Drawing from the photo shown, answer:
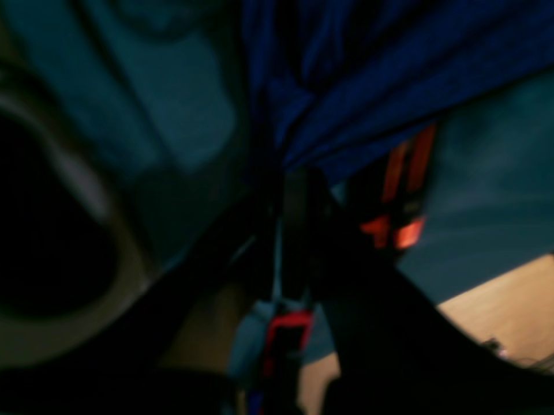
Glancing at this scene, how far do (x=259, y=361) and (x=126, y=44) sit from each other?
19.4 cm

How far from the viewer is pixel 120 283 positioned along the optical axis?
17.8 cm

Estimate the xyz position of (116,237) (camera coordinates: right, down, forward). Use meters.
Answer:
(-0.083, 0.016, 0.166)

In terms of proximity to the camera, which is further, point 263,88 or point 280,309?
point 280,309

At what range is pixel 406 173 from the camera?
0.533 feet

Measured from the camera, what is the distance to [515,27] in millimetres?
142

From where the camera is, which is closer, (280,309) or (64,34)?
(64,34)

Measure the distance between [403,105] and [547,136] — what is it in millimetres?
110

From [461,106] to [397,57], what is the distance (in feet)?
0.17

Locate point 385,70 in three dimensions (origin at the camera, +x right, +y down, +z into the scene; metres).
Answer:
(0.047, -0.059, 0.134)

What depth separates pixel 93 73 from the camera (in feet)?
0.44

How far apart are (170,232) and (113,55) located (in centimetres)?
8.5

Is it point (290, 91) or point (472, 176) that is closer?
point (290, 91)

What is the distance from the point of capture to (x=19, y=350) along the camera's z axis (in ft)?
0.62

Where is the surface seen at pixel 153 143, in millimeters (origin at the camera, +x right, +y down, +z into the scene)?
(-57, -30, 149)

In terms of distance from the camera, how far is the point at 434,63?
140 mm

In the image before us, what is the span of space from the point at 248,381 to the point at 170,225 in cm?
12.5

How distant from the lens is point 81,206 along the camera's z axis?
15.7cm

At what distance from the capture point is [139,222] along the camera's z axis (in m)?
0.16

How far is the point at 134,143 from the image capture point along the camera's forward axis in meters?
0.15
